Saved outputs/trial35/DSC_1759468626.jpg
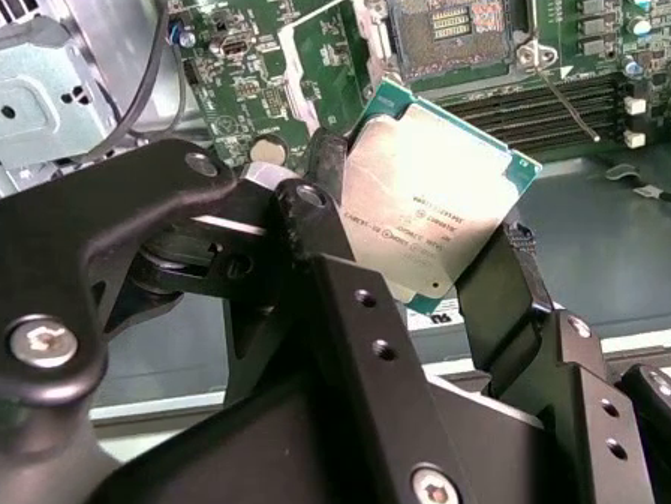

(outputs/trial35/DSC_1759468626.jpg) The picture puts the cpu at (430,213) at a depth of 14.5 cm.
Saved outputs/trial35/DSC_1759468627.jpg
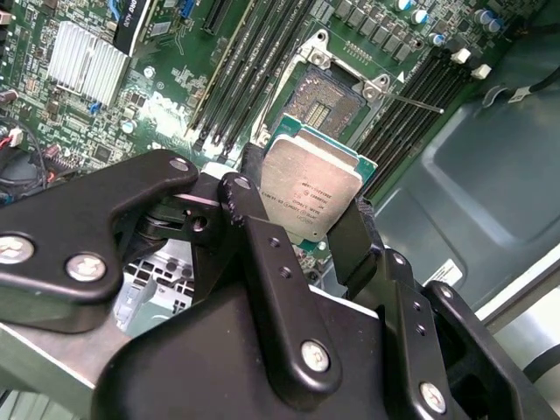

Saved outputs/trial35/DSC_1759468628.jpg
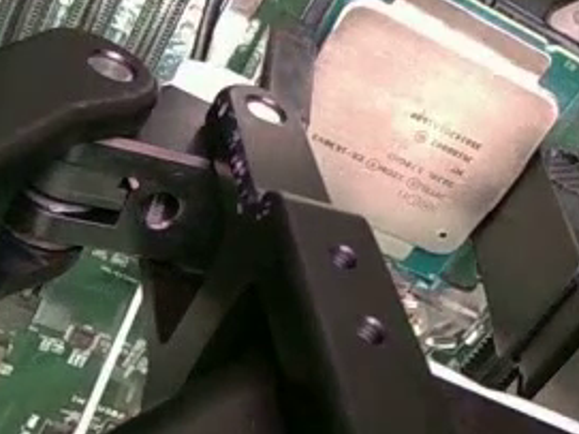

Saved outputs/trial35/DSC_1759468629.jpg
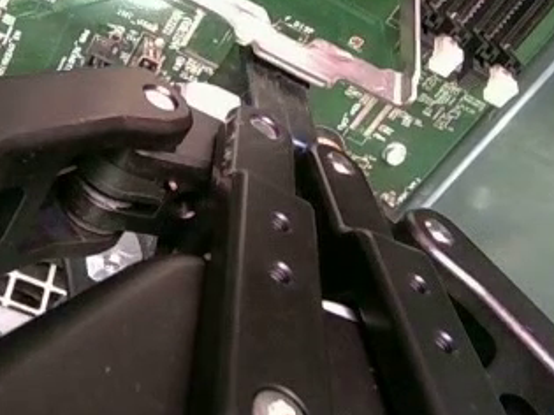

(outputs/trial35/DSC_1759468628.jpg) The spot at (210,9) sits 14.2 cm from the camera.
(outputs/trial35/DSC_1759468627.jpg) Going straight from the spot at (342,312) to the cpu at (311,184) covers 6.6 cm.
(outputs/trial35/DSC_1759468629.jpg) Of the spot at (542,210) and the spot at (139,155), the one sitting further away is the spot at (542,210).
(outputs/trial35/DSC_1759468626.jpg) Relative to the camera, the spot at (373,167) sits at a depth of 13.9 cm.
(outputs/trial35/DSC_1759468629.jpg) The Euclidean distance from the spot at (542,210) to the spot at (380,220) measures 9.6 cm.
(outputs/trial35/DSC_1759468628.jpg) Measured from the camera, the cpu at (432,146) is 14.6 cm away.
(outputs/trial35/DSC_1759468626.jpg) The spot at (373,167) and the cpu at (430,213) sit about 1.9 cm from each other.
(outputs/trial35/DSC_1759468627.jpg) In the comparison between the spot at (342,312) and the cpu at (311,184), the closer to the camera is the spot at (342,312).
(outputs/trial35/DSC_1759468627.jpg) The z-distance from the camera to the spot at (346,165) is 14.3 cm.
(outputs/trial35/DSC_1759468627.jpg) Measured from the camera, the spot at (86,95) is 25.0 cm away.
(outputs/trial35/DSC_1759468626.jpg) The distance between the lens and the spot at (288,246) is 10.2 cm.
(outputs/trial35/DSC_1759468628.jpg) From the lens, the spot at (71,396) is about 20.0 cm away.
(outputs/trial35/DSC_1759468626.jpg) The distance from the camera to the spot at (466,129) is 13.6 cm.
